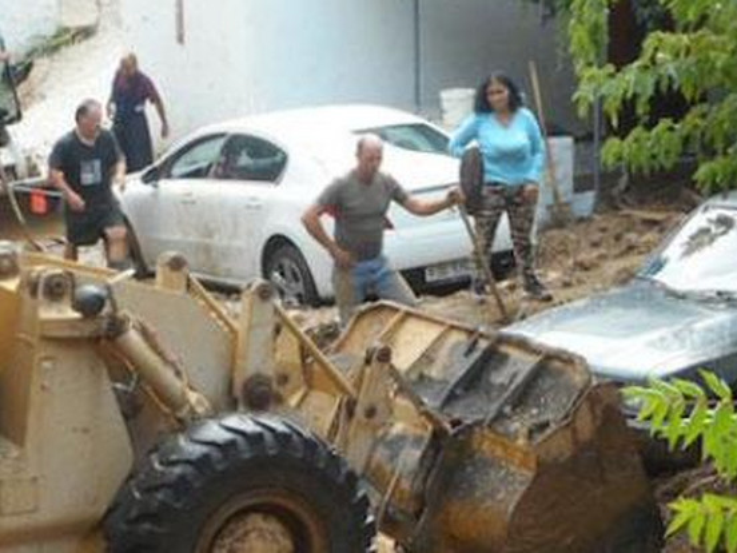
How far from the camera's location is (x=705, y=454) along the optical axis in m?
3.43

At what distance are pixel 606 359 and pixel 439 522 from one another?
6.30ft

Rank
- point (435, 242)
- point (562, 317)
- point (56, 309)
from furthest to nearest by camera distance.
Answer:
point (435, 242) → point (562, 317) → point (56, 309)

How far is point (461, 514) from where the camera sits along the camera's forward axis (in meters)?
8.64

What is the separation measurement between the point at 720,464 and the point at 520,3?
19.9 meters

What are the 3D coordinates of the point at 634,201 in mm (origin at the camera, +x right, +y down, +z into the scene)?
(2631, -745, 19358)

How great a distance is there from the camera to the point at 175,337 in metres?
8.03

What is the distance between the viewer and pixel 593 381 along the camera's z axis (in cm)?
881

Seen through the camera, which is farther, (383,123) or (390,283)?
(383,123)

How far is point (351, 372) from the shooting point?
882 centimetres

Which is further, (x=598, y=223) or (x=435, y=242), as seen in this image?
(x=598, y=223)

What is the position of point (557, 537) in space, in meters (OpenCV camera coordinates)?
(0.84, 1.16, 8.73)

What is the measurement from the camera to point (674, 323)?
34.7ft

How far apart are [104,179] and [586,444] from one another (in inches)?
270

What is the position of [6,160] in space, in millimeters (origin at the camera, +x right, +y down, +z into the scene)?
(-3037, -968, 16327)

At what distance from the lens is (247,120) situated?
53.9 feet

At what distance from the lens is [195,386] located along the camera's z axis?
811 centimetres

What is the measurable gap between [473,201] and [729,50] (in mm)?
3140

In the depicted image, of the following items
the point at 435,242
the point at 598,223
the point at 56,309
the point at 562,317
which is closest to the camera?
the point at 56,309

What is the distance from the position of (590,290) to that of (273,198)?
8.57 ft

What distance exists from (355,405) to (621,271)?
7.37m

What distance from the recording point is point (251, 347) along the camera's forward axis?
8165 millimetres
